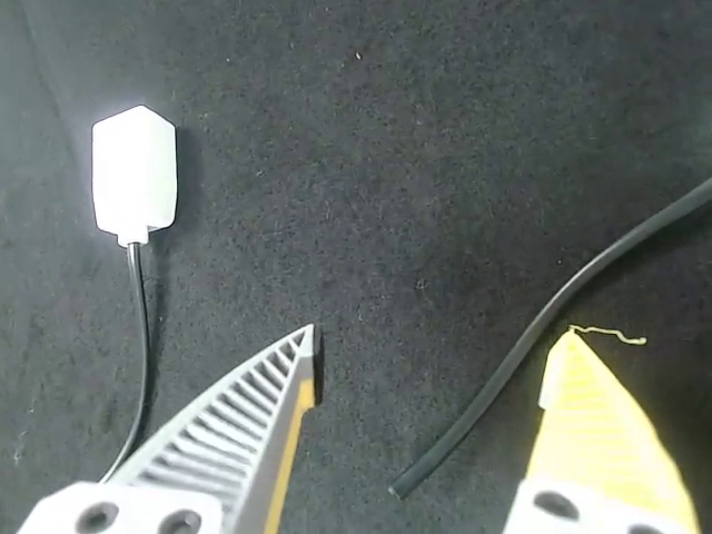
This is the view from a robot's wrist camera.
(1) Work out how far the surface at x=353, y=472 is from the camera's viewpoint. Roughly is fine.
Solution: 7 inches
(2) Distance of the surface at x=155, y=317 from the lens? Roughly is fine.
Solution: 10 inches
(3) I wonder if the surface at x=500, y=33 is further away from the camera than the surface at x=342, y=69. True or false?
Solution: False
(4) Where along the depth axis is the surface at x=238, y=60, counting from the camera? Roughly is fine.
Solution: 11 inches
